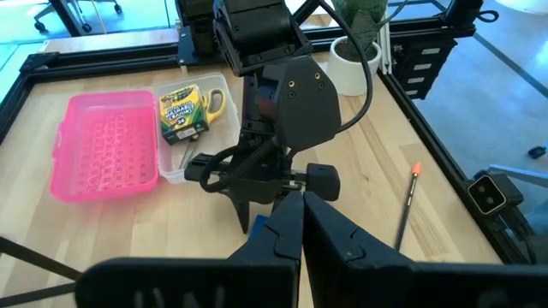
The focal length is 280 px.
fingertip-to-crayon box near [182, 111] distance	41 cm
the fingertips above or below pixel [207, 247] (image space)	above
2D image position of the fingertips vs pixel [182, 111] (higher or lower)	lower
